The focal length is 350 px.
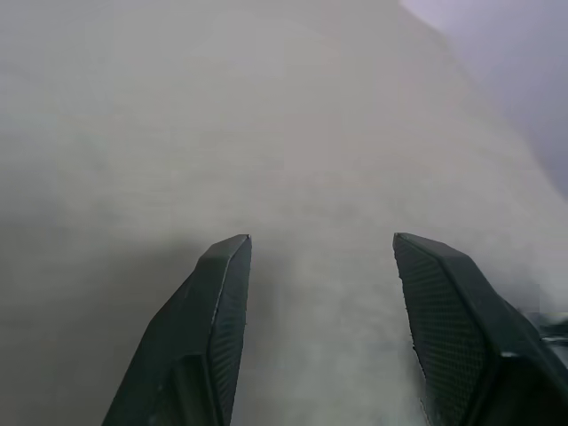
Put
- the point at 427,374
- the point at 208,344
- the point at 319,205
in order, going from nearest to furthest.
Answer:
the point at 208,344
the point at 427,374
the point at 319,205

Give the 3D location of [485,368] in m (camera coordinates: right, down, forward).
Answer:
(0.034, 0.026, 0.059)

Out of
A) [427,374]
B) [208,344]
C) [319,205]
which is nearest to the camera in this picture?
[208,344]

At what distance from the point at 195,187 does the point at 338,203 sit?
3.31 inches

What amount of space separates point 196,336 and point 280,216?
0.102 metres

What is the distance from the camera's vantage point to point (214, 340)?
63mm

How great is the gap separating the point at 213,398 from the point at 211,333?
0.042 ft

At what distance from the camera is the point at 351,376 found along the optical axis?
0.417 feet

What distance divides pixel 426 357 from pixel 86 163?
0.119 m

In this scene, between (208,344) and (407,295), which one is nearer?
(208,344)

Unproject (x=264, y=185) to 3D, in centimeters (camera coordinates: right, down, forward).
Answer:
(-1.0, -1.4, 16.6)

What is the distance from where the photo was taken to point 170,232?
121 mm

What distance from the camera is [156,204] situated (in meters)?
0.125

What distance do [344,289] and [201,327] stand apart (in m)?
0.104

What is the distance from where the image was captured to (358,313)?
0.153 meters

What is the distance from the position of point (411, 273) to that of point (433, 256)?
0.050 feet

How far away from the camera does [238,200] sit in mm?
151

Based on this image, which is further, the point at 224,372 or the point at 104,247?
the point at 104,247

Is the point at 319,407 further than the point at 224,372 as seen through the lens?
Yes

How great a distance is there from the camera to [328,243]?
0.556 feet

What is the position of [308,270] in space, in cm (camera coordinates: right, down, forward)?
(1.0, 2.4, 15.1)

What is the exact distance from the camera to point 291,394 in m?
0.103

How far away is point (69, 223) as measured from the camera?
0.103 m
